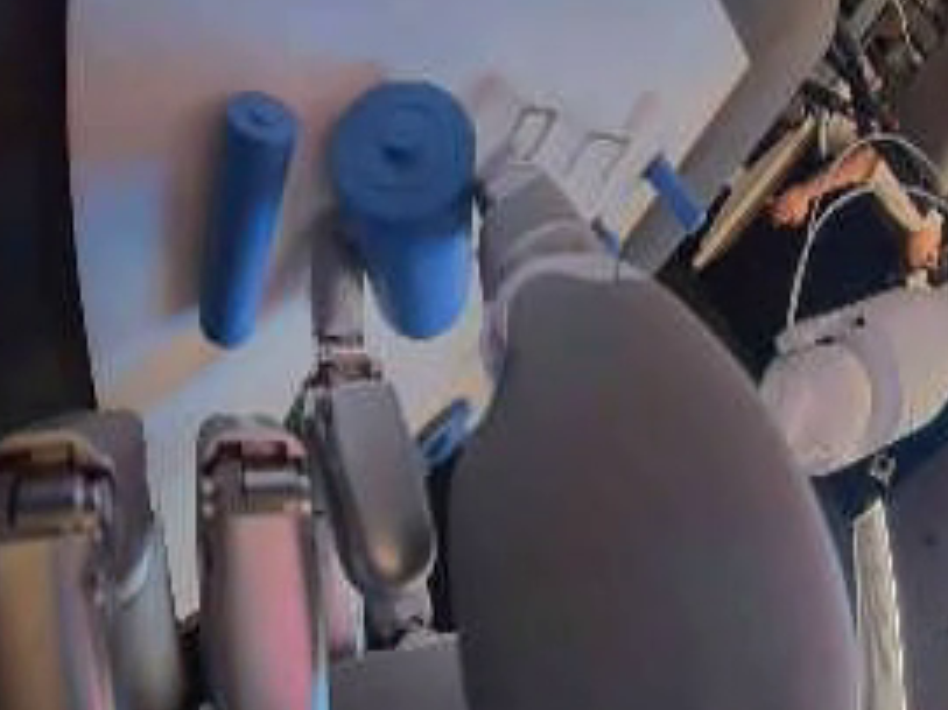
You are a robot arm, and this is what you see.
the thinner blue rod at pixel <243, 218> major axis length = 4.7cm
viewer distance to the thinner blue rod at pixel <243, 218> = 8.3cm
